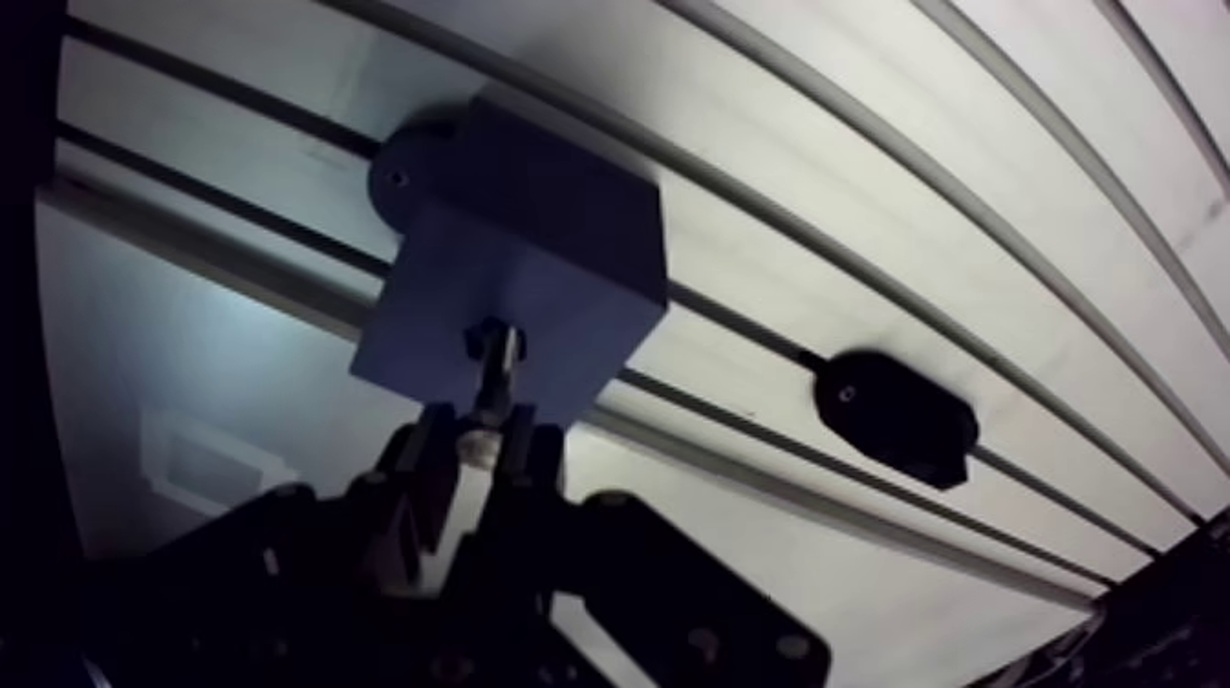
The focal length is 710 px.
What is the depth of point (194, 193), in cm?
24.8
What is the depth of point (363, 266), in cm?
27.6
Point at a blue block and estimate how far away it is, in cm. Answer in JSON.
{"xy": [528, 220], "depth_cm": 18.9}
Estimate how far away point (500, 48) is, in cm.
21.0
